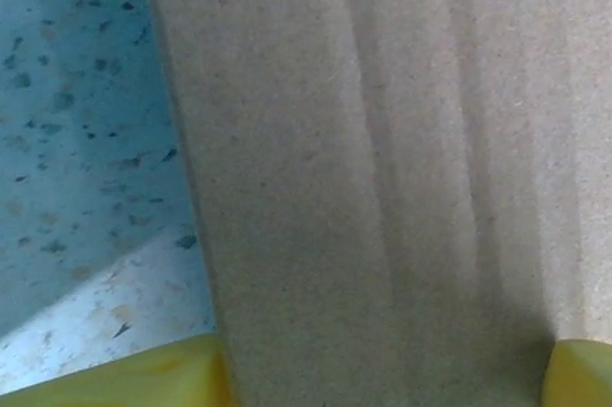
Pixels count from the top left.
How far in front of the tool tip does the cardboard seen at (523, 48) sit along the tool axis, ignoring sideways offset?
The cardboard: 22 mm.
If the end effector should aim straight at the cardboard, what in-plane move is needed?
Needs 19 mm right and 44 mm up to point at the cardboard.
